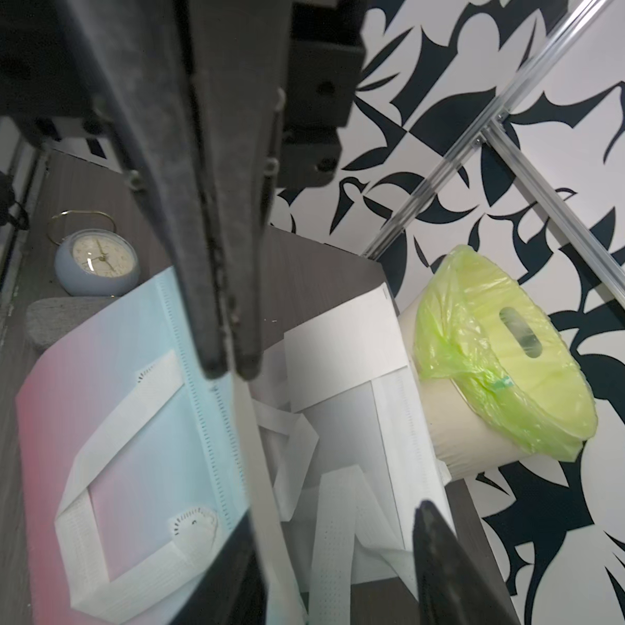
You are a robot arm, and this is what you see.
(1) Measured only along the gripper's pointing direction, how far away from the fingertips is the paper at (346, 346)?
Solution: 23.5 cm.
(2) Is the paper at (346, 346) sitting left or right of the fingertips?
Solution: Left.
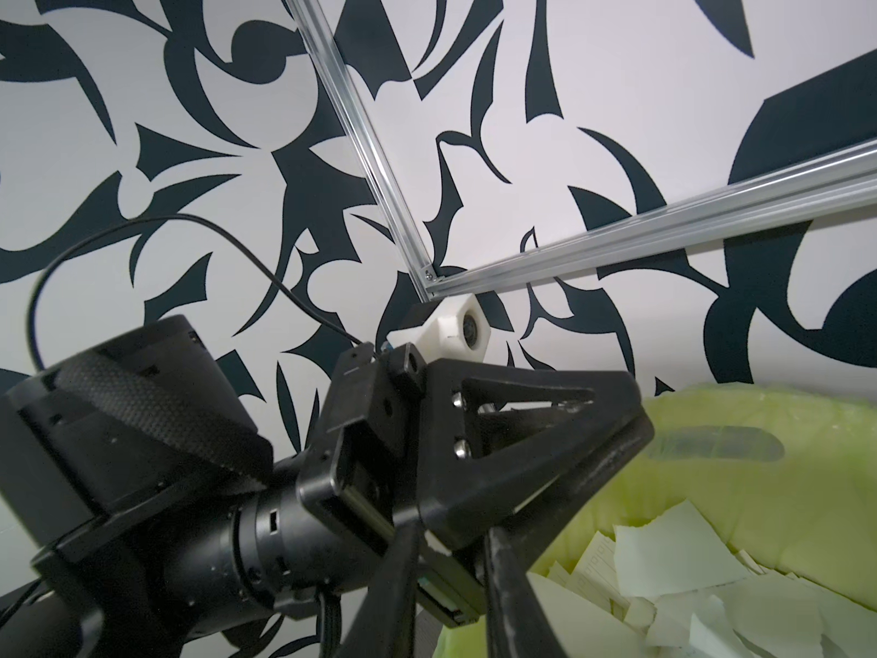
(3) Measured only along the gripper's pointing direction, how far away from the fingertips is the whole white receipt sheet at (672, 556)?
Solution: 11.1 cm.
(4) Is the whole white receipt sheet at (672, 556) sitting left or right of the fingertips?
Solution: Right.
